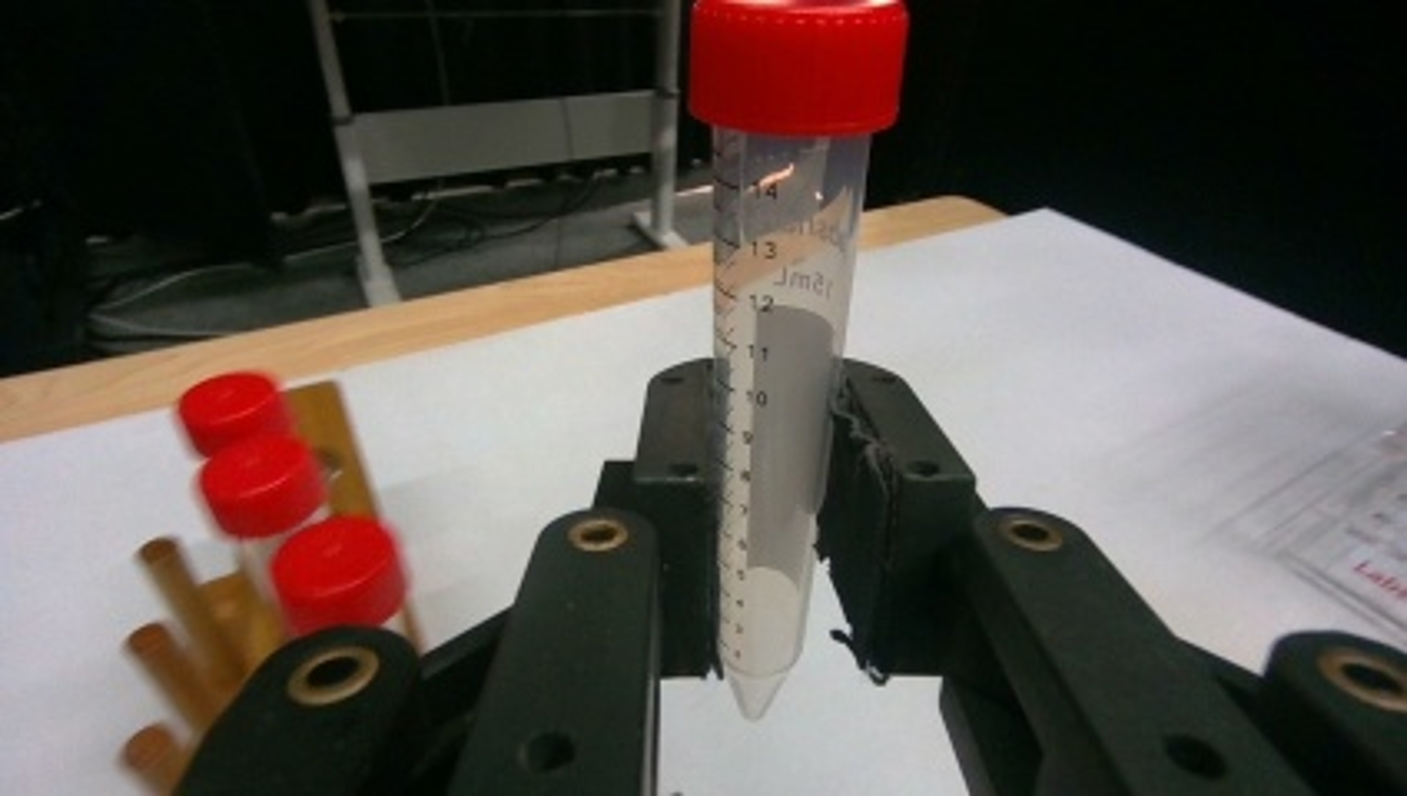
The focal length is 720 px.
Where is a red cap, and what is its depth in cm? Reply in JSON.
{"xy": [794, 61], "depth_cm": 6.3}
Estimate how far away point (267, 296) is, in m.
1.65
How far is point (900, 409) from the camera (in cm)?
8.6
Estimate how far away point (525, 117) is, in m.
1.71
